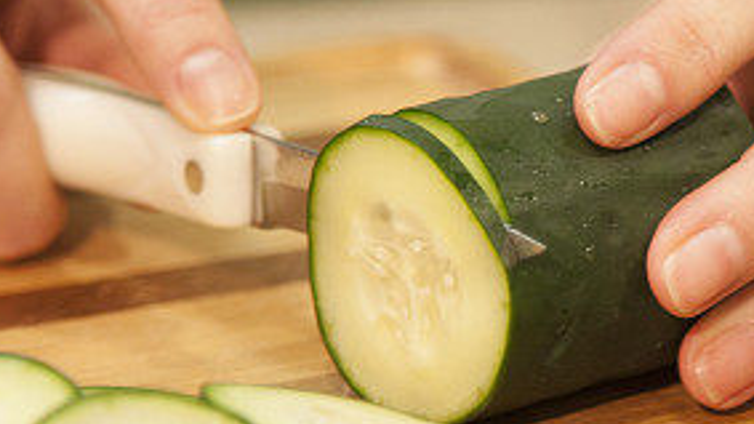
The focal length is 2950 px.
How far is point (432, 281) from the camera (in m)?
0.548
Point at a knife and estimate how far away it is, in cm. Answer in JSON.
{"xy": [177, 156], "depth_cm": 60.0}
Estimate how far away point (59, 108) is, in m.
0.622
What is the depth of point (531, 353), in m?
0.543
